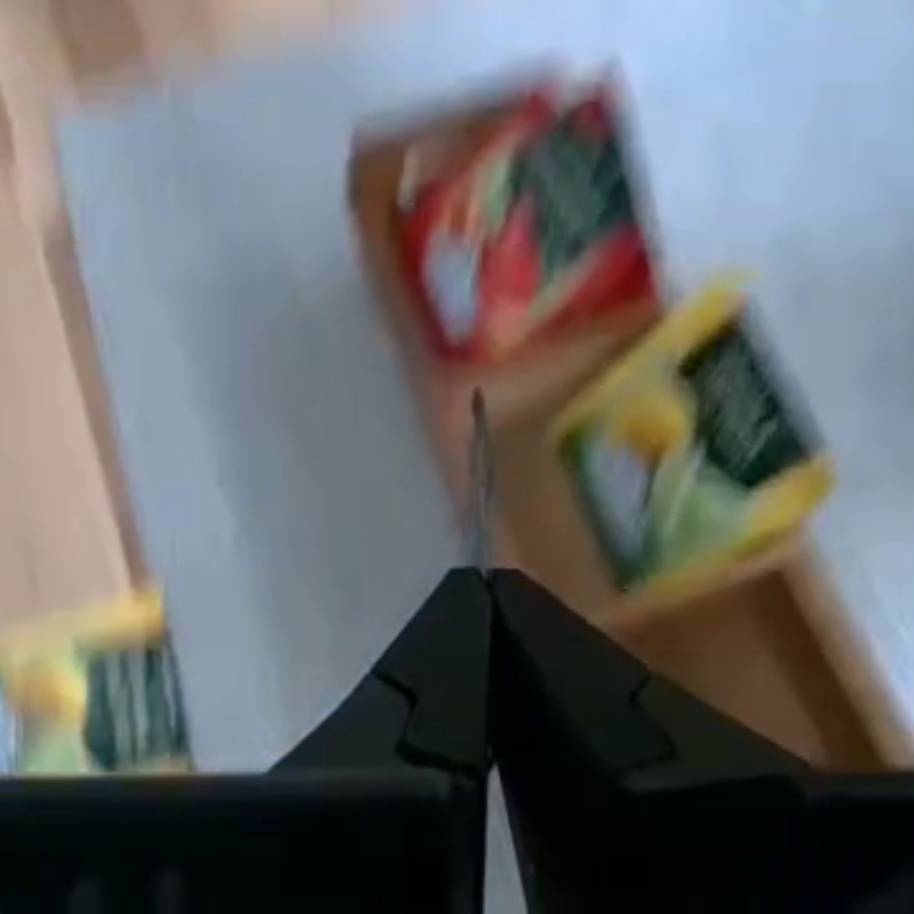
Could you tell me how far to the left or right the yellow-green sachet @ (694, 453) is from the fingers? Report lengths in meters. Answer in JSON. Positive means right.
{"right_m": 0.062}
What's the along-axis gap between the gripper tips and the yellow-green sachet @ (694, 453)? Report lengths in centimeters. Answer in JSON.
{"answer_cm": 11.1}
